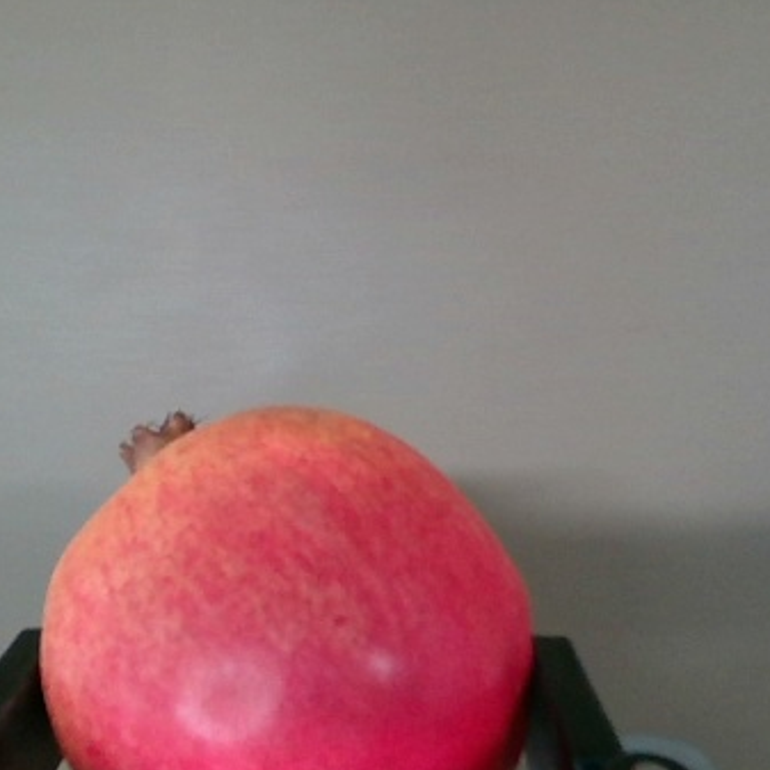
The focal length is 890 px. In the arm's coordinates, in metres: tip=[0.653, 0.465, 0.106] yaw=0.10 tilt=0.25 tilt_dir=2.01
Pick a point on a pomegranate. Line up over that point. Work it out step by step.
Pomegranate: at (289, 647)
Spot straight below the gripper: (304, 663)
Error right in the picture ≈ 0.004 m
Error up in the picture ≈ 0.013 m
Picture right, in the arm's axes = (cos(yaw), sin(yaw)) = (cos(0.10), sin(0.10)) = (0.995, 0.100)
Picture up, in the arm's axes = (-sin(yaw), cos(yaw)) = (-0.100, 0.995)
Move = error right * picture right + error up * picture up = 0.004 * (0.995, 0.100) + 0.013 * (-0.100, 0.995) = (0.003, 0.013) m
Target = tip + move = (0.653, 0.465) + (0.003, 0.013) = (0.656, 0.478) m
Length of the move = sqrt(0.003^2 + 0.013^2) = 0.013 m
Lined up before the move (within 0.02 m)? 0.013 < 0.02, so yes
